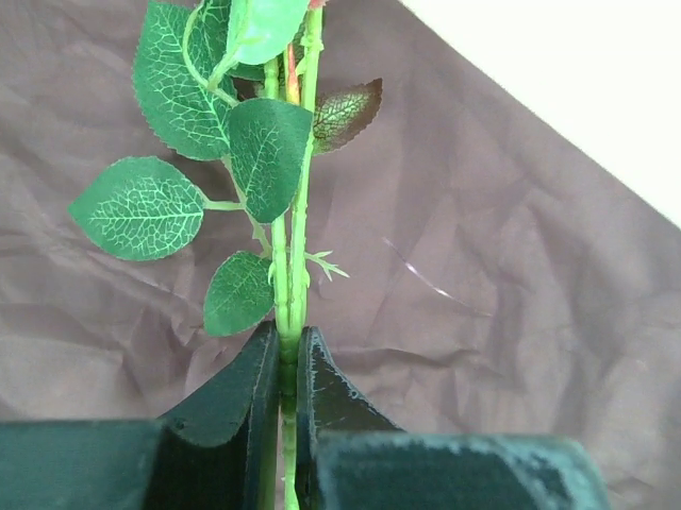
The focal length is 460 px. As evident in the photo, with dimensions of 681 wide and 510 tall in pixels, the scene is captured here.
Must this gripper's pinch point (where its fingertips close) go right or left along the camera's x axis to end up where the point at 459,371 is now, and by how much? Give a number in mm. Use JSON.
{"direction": "right", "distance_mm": 64}

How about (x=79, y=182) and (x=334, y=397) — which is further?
(x=79, y=182)

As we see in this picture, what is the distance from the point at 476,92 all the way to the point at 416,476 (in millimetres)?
176

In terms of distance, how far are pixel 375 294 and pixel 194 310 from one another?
0.069 m

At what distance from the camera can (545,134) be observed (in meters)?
0.189

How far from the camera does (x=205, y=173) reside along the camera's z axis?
0.164m

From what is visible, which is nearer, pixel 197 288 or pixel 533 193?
pixel 197 288

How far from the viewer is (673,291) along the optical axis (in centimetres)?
20.8

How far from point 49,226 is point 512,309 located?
18.0 centimetres

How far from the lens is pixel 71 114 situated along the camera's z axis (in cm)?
15.3

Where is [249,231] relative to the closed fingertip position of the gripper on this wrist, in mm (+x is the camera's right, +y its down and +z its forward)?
(-18, -34, 21)

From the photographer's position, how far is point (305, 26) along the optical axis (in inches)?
4.75

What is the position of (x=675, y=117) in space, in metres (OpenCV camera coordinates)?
(0.143, -0.059, 0.202)

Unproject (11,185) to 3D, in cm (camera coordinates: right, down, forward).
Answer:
(-11.3, -2.4, 15.1)

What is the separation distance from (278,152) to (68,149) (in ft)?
0.284

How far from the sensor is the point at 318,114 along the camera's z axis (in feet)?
0.431

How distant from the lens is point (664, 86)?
0.656 ft

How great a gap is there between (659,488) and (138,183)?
258 mm

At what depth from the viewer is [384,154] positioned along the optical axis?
0.580ft

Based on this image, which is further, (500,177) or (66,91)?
(500,177)

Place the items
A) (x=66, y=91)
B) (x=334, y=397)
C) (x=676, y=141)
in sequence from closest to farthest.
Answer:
(x=334, y=397), (x=66, y=91), (x=676, y=141)

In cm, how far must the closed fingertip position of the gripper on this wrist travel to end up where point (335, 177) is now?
6.2

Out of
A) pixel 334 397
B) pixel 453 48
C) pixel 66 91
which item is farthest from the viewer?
pixel 453 48

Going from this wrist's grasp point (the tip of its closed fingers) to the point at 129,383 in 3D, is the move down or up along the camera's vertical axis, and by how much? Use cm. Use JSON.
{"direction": "down", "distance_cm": 2.2}

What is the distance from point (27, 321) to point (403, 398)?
145 mm

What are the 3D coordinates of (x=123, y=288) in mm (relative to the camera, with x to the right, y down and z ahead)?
(-79, 12, 162)

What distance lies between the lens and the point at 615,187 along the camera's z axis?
19.8 cm
